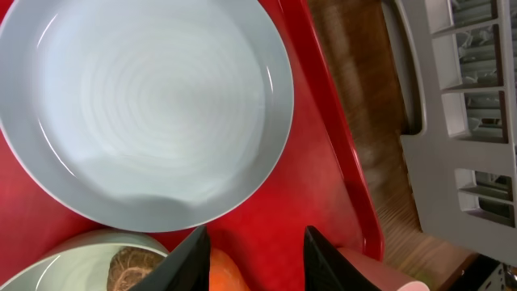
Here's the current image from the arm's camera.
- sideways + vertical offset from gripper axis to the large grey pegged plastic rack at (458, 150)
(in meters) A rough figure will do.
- 0.20 meters right and 0.04 meters down
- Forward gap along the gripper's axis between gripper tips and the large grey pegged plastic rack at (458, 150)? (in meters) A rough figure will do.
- 0.16 meters
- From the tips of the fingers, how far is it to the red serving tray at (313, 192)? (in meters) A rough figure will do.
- 0.18 meters
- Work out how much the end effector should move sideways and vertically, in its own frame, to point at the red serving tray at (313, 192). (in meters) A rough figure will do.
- 0.06 meters right and 0.09 meters down
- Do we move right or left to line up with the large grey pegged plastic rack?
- right
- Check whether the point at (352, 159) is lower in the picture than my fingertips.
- no
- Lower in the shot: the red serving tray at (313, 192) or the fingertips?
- the fingertips
